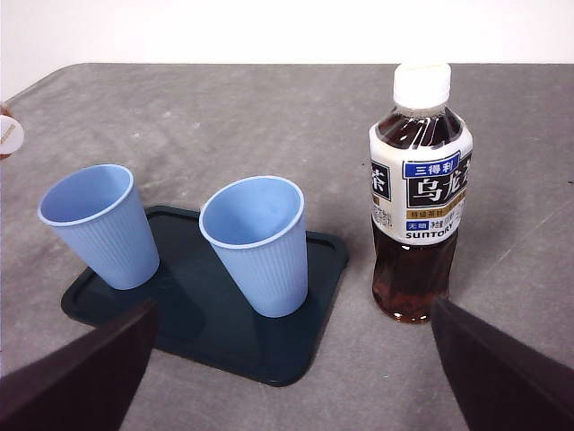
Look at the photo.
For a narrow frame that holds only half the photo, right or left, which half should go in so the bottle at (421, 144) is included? Right.
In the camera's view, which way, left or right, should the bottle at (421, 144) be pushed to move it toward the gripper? Left.
